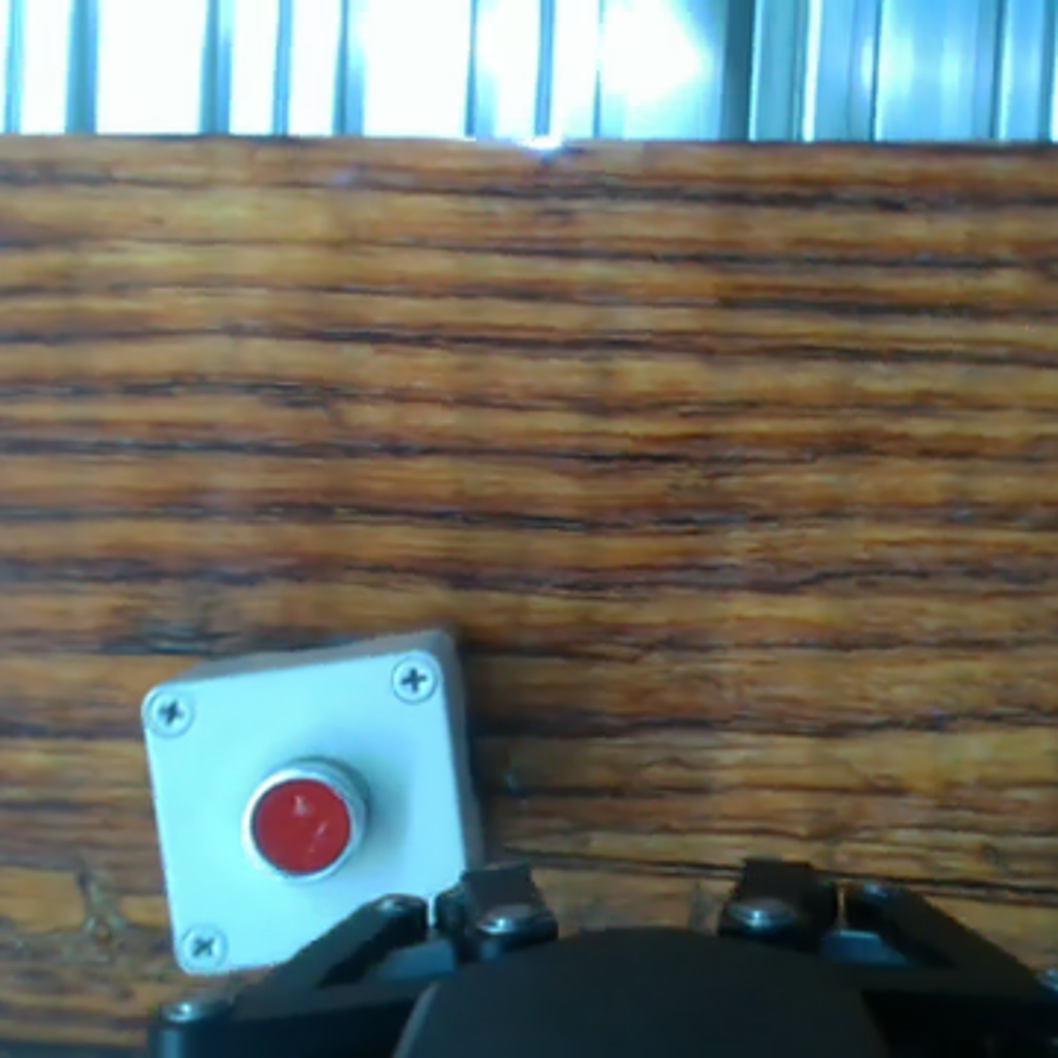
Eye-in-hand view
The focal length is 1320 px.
<question>depth from camera for the red button
Report lengths in centimetres.</question>
<answer>~31.1 cm</answer>
<question>Ignore everything else; how wide is the red button? Report lengths in centimetres.</question>
<answer>~2.2 cm</answer>
